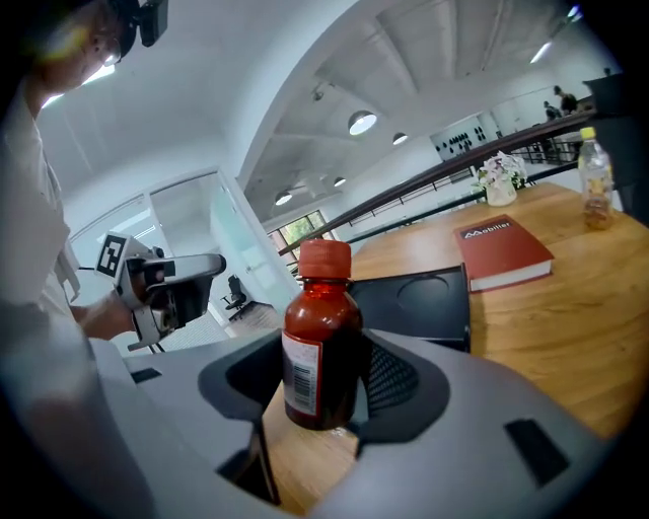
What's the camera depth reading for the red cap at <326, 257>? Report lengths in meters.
about 0.08 m
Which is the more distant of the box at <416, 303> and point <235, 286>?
point <235, 286>
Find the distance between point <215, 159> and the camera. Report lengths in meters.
about 1.60 m
